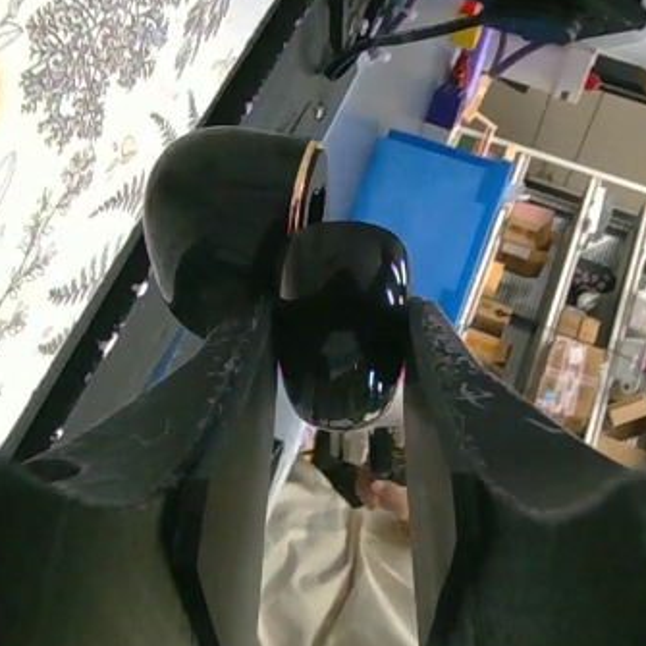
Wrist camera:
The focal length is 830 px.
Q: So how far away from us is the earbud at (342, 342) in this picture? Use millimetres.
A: 127 millimetres.
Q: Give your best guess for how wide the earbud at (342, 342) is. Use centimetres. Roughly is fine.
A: 2 centimetres.
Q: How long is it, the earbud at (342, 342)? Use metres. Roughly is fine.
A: 0.03 metres.
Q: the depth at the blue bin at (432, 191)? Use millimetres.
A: 680 millimetres.
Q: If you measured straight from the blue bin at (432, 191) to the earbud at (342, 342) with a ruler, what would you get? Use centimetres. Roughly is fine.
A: 56 centimetres.
